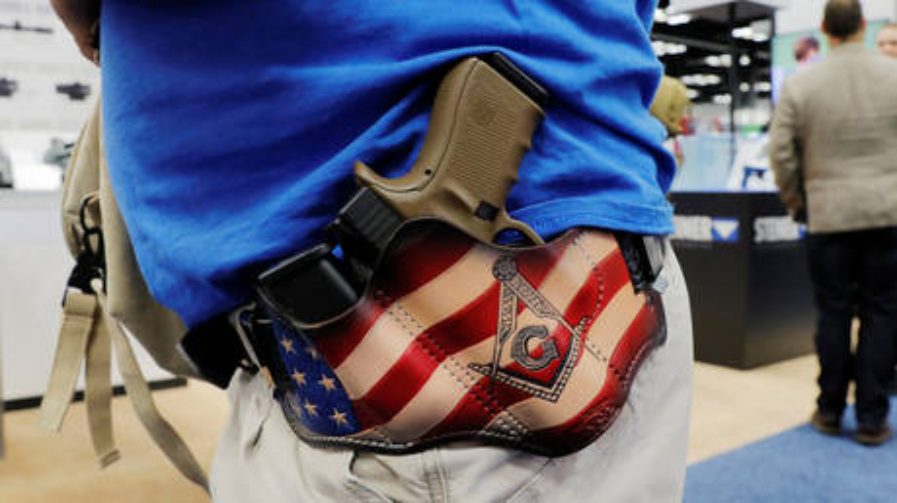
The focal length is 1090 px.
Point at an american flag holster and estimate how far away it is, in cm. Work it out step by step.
Pixel: (470, 348)
Opposite edges: (272, 379), (662, 316)
Size in the image = √((662 - 272)² + (379 - 316)²) = 395 px
Actual size ≈ 21.5 cm
Distance from the camera = focal length · actual size / size in the image = 1090 · 21.5 / 395 = 59.3 cm
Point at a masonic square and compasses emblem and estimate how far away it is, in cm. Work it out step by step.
Pixel: (529, 338)
Opposite edges: (506, 256), (550, 400)
Size in the image = √((550 - 506)² + (400 - 256)²) = 151 px
Actual size ≈ 8.3 cm
Distance from the camera = focal length · actual size / size in the image = 1090 · 8.3 / 151 = 59.9 cm
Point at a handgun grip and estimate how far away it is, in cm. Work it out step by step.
Pixel: (467, 154)
Opposite edges: (433, 217), (507, 63)
Size in the image = √((507 - 433)² + (217 - 63)²) = 171 px
Actual size ≈ 9.2 cm
Distance from the camera = focal length · actual size / size in the image = 1090 · 9.2 / 171 = 58.6 cm
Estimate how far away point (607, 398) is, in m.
0.615
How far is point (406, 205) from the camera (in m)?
0.569
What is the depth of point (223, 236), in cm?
59.4
